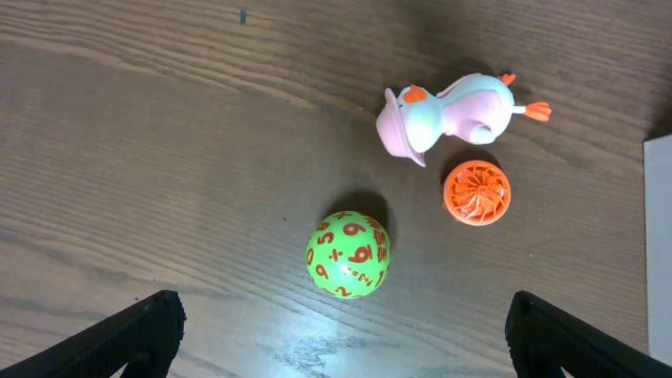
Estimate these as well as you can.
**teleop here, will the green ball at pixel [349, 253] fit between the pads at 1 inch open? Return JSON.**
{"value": false}

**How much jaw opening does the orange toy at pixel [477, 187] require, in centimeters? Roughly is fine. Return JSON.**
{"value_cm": 5}

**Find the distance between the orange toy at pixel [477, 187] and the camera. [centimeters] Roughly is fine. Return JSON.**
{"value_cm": 27}

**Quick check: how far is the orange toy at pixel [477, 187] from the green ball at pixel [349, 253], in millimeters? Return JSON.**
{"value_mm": 118}

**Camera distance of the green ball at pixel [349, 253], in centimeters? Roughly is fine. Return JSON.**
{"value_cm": 23}

